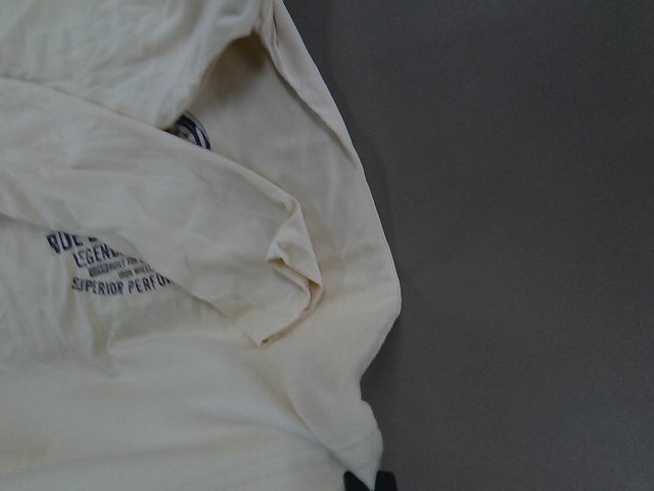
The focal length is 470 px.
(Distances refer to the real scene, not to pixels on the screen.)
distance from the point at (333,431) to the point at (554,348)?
16.3cm
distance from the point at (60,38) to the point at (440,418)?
35.6cm
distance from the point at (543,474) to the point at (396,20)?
29.9cm
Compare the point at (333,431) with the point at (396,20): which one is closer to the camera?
the point at (333,431)
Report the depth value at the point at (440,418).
31.8cm
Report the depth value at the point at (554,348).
28.9cm
